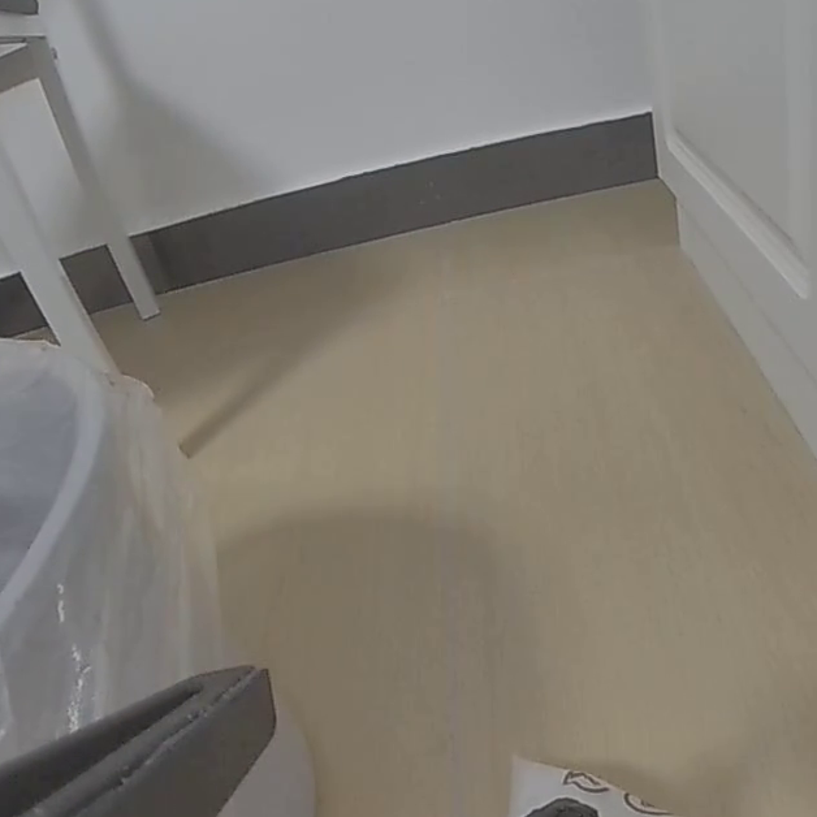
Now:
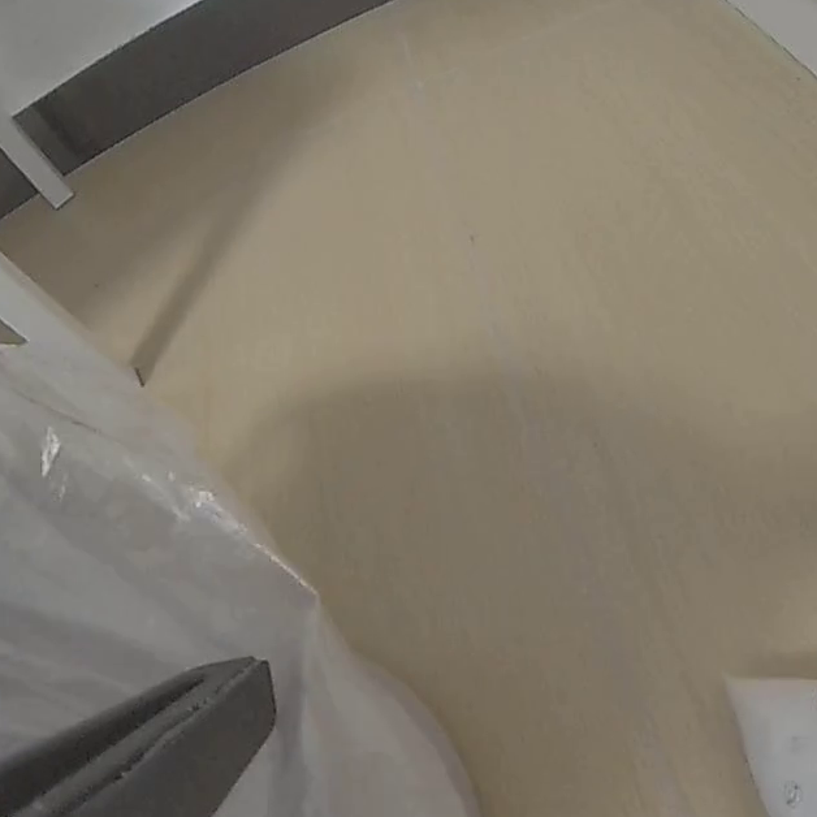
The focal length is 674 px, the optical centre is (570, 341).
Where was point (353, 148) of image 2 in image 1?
[383, 336]
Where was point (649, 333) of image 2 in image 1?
[549, 514]
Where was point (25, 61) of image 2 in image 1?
[152, 196]
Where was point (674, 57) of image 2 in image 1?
[641, 311]
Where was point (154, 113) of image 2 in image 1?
[241, 266]
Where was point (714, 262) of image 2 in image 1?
[613, 471]
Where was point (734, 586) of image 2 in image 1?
[549, 702]
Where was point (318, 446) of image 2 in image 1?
[290, 545]
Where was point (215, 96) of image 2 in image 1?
[293, 266]
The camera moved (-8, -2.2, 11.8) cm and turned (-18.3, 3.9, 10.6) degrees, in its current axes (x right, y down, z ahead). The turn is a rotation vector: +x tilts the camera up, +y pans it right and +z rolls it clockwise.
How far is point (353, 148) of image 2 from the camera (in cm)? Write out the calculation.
Match in image 1: (383, 336)
Lens distortion: too large to triangulate
Estimated depth ≈ 52.7 cm
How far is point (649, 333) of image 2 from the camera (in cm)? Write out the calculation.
Match in image 1: (549, 514)
Lens distortion: small
Corrected for the turn = (549, 514) rotated by (18.3, -3.9, -10.6) degrees = (516, 301)
Parallax in x = 516 - 649 = -133 px
Pixels from centre = 516 - 570 = -54 px
Depth = (focal length × move right - pixels from centre × move ahead) / parallax = (674 × (-8) - (-54) × 11.8) / (-133) = (-5392 - (-637.2)) / (-133) = -4754.8 / (-133) = 35.8 cm
